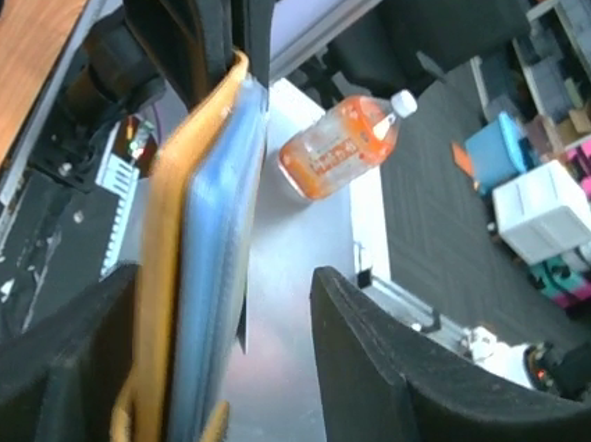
The length of the orange bottle at [344, 146] is what? About 8.2 inches.
Which has the lower depth value, the orange bottle at [344, 146] or the leather at [164, 285]? The leather.
the orange bottle at [344, 146] broader than 3 inches
Answer yes or no. Yes.
